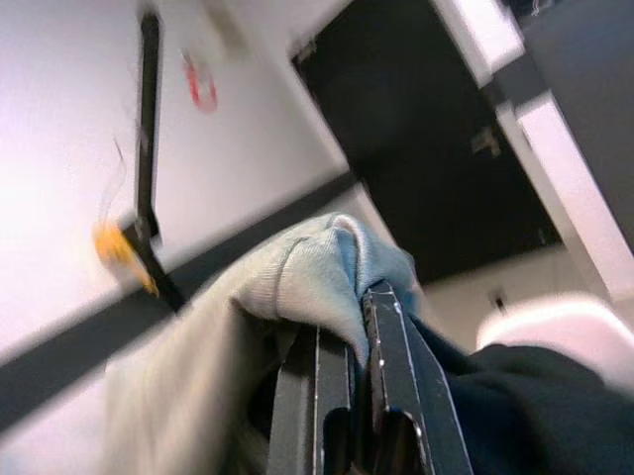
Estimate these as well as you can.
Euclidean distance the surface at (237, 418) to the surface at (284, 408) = 0.027 m
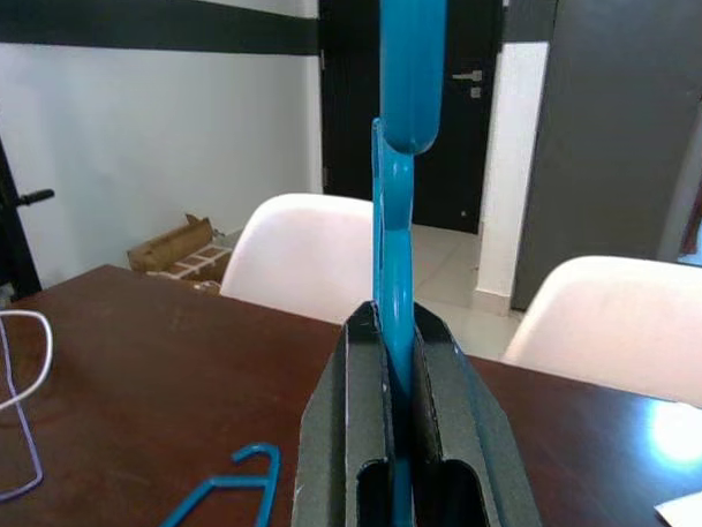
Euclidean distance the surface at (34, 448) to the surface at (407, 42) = 0.407 m
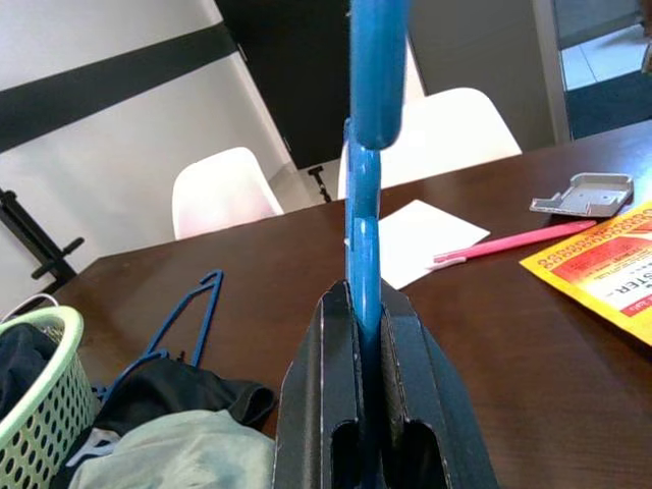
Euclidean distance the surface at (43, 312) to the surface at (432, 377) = 0.462 m
